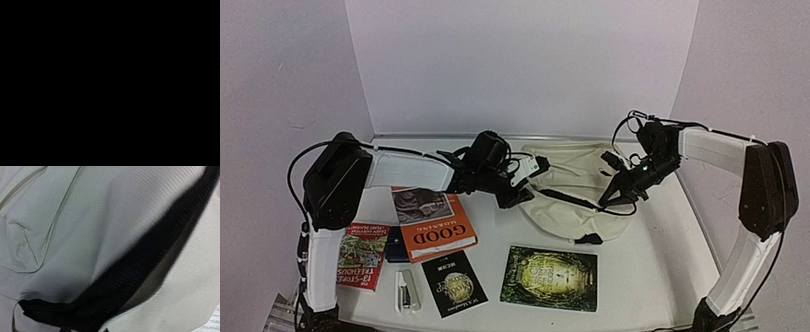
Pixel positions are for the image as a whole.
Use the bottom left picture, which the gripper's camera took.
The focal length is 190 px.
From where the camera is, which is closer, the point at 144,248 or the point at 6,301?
the point at 144,248

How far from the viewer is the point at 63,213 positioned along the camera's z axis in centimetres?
17.9

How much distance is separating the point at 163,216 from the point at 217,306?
0.131m

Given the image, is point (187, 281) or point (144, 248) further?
point (187, 281)

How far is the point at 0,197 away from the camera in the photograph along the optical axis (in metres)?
0.207

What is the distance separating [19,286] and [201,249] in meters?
0.165

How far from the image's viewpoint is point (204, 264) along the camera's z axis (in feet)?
0.447

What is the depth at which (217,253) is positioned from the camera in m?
0.143

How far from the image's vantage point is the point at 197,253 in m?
0.131

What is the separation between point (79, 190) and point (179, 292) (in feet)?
0.426

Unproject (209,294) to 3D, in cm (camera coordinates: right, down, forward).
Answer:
(8.5, 3.9, 14.7)

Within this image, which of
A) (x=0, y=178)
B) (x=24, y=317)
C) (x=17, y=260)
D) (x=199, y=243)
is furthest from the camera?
(x=0, y=178)

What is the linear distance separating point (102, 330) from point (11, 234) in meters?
0.148

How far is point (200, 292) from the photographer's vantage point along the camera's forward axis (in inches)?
5.62

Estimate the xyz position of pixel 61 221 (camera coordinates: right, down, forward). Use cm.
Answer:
(-4.5, -2.5, 17.7)

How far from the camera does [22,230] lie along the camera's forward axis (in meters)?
0.180

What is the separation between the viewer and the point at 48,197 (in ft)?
0.596
